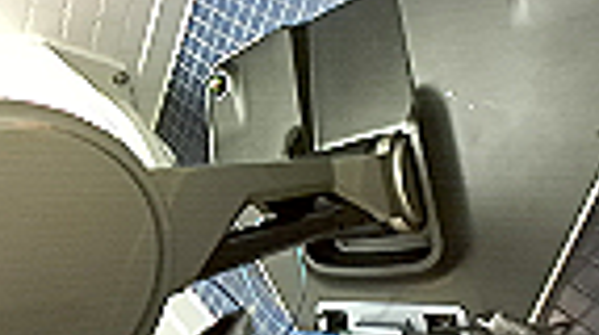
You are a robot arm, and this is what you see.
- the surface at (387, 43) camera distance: 0.536 m
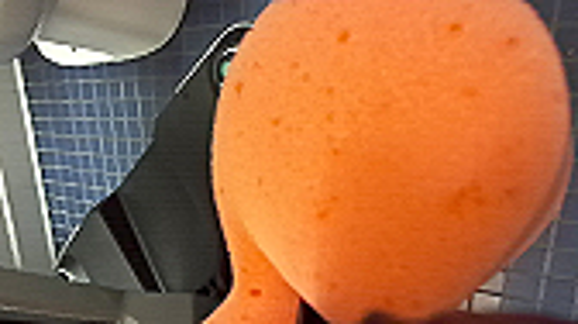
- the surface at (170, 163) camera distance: 0.440 m
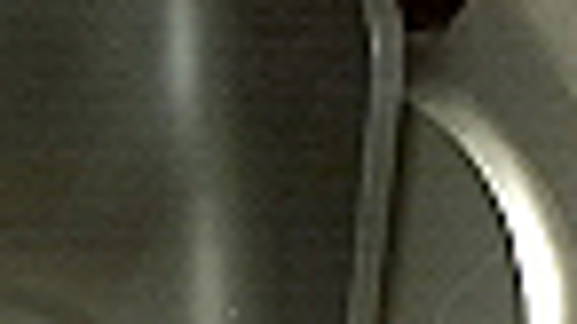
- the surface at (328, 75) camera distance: 0.185 m
